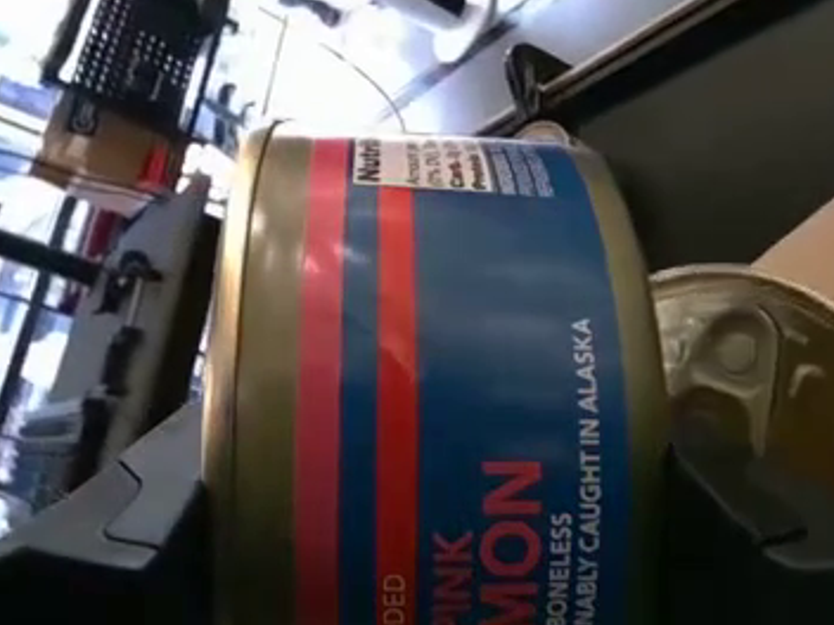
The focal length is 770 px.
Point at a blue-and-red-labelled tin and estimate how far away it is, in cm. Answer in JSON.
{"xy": [437, 382], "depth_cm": 7.5}
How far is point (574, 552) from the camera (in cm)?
7.3
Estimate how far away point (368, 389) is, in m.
0.07
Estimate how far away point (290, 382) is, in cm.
7.6
